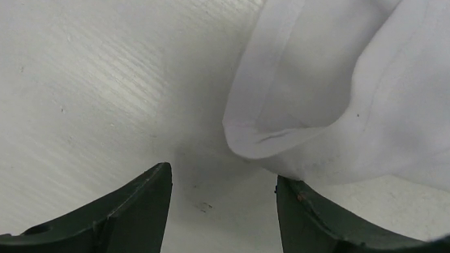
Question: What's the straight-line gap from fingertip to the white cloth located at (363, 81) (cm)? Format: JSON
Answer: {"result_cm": 7.5}

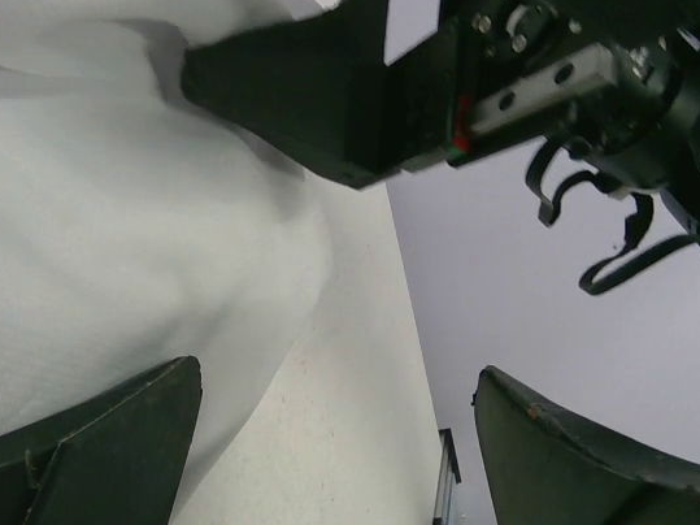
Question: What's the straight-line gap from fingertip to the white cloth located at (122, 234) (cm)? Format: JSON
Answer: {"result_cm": 7.8}

